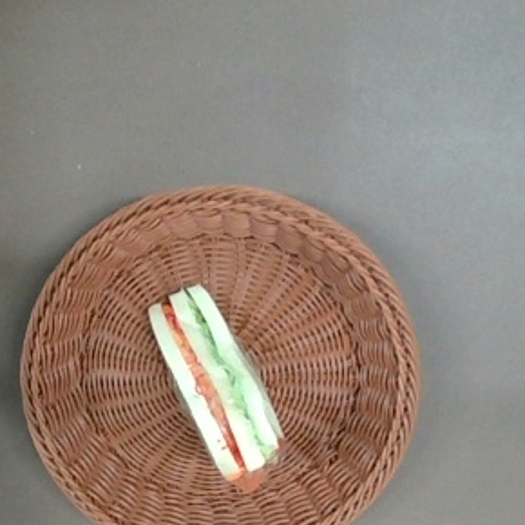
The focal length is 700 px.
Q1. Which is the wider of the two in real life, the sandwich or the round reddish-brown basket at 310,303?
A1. round reddish-brown basket

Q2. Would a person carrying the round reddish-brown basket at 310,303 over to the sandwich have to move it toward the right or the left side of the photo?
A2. left

